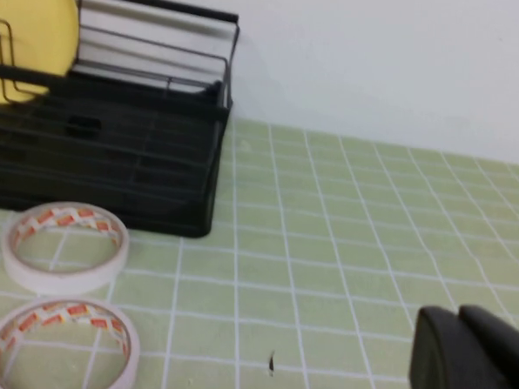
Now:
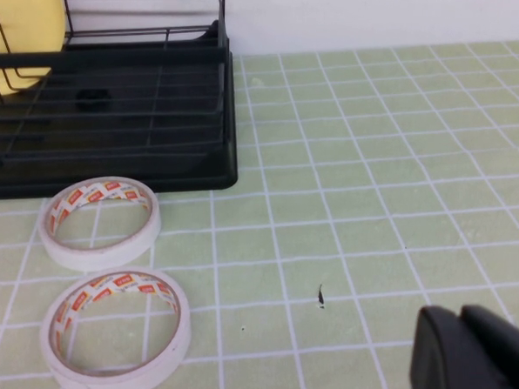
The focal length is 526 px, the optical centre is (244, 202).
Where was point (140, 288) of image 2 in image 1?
[92, 321]
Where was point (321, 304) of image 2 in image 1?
[271, 371]
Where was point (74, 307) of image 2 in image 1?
[21, 328]
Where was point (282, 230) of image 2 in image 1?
[245, 290]
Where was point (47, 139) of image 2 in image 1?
[30, 155]
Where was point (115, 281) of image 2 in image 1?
[68, 309]
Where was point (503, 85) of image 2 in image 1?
[470, 198]
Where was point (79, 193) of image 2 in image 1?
[50, 214]
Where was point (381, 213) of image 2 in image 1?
[342, 293]
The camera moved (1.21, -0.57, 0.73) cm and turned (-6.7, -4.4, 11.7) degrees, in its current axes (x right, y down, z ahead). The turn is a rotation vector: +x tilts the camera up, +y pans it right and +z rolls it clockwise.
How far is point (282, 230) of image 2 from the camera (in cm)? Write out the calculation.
In image 1: (245, 290)
Lens distortion: small
Corrected for the turn = (245, 290) rotated by (6.7, 4.4, -11.7) degrees = (296, 222)
Parallax in x = 296 - 282 = 14 px
Pixels from centre = 296 - 244 = 52 px
Depth = (focal length · move right - pixels from centre · move ahead) / parallax = (526 · 1.21 - 52 · 0.73) / 14 = (636.46 - 37.96) / 14 = 598.5 / 14 = 42.8 cm
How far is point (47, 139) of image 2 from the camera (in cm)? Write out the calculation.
In image 1: (30, 155)
Lens distortion: small
Corrected for the turn = (30, 155) rotated by (6.7, 4.4, -11.7) degrees = (62, 135)
Parallax in x = 62 - 47 = 15 px
Pixels from centre = 62 - 244 = -182 px
Depth = (focal length · move right - pixels from centre · move ahead) / parallax = (526 · 1.21 - (-182) · 0.73) / 15 = (636.46 - (-132.86)) / 15 = 769.32 / 15 = 51.3 cm
